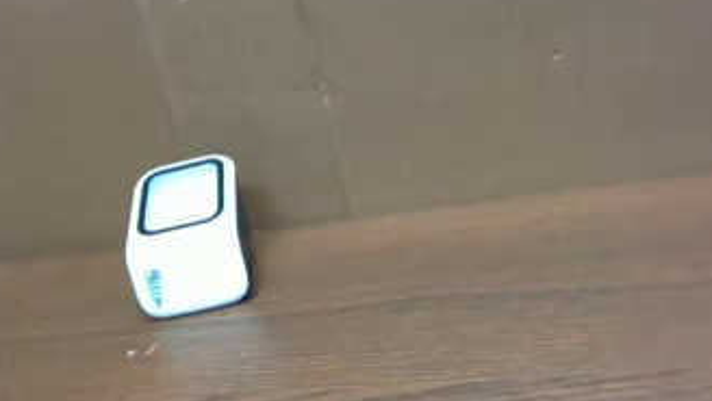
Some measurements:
Give me the depth of the spot at pixel [187, 126]. Measure in cm. Digits only. -> 64.5
How far off is the spot at pixel [485, 53] from whoever took this picture, in cm? Digits only. -> 56.9
Please determine how far apart the spot at pixel [187, 126] and the spot at pixel [324, 217] are. Measure in cm. Digits only. -> 15.1
Give the depth of the spot at pixel [179, 124] relative to the camera. Measure in cm. Digits only. -> 64.6
What's the as-the-crow-flies distance from the spot at pixel [634, 120] to the spot at pixel [179, 124], in cm? Digits only. -> 38.9
Kindly provide the distance between the spot at pixel [100, 261] and the spot at pixel [415, 215]. Measure in cm. Digits only. -> 31.5
